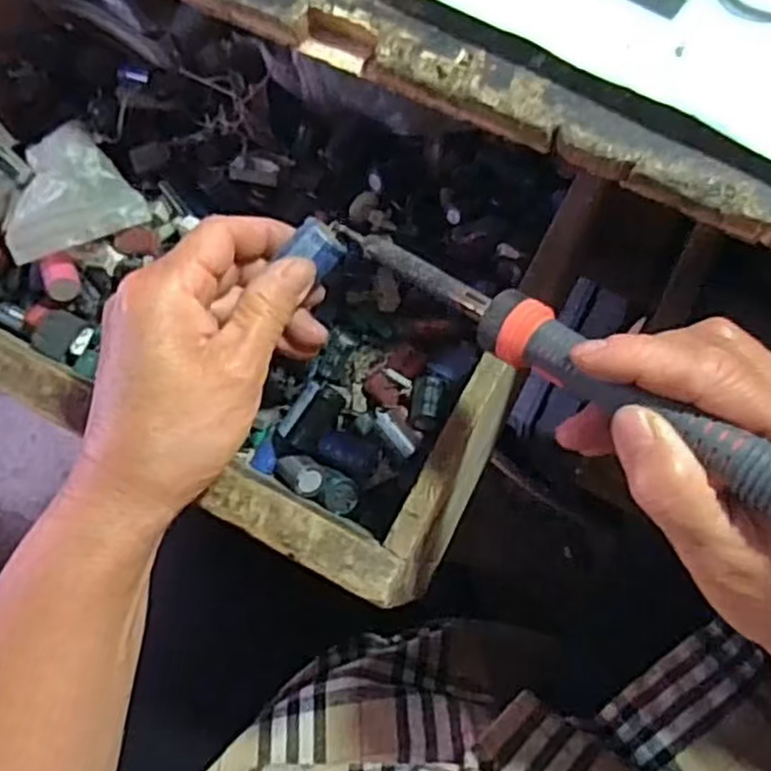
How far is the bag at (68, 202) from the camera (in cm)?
39.8
